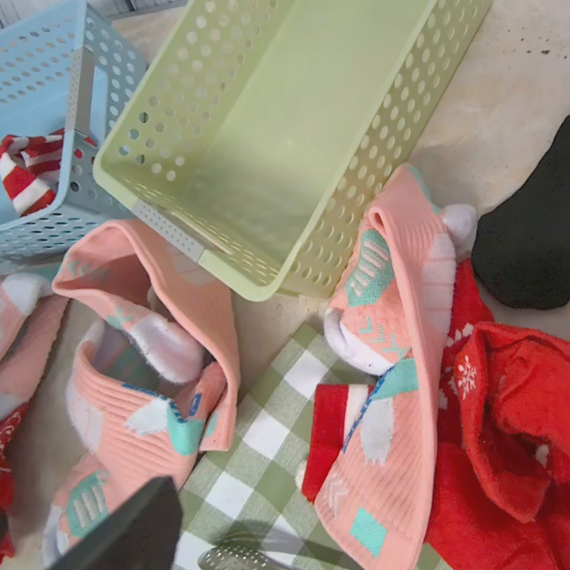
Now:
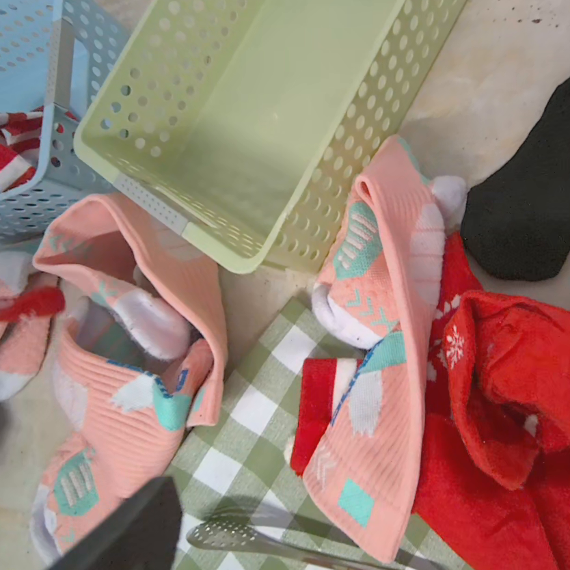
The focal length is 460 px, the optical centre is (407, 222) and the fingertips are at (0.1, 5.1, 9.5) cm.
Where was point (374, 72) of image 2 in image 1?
[387, 104]
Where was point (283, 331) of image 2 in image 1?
[295, 356]
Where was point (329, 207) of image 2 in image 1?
[341, 234]
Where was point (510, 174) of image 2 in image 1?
[520, 203]
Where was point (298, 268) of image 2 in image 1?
[310, 294]
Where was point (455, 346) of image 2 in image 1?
[467, 376]
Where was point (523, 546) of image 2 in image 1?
out of view
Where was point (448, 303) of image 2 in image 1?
[459, 331]
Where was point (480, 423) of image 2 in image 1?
[492, 453]
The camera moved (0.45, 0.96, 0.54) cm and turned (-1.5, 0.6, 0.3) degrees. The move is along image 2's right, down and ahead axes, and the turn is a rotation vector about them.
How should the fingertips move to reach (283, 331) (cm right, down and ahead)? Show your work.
In image 1: (295, 356)
Lens distortion: small, but non-square pixels can throw off triangulation
Depth by eye ≈ 32.7 cm
Right of the camera ≈ -8.8 cm
Down from the camera ≈ 7.2 cm
Offset = (right, down, depth) − fingertips = (-8.8, 7.2, 32.7) − (0.1, 5.1, 9.5) = (-8.9, 2.1, 23.2) cm
Is that point where the fingertips would close? no
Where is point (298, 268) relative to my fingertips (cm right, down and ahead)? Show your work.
In image 1: (310, 294)
Lens distortion: small, but non-square pixels can throw off triangulation
Depth by eye ≈ 31.5 cm
Right of the camera ≈ -7.4 cm
Down from the camera ≈ 2.9 cm
Offset = (right, down, depth) − fingertips = (-7.4, 2.9, 31.5) − (0.1, 5.1, 9.5) = (-7.5, -2.2, 22.0) cm
Is that point where the fingertips would close? no
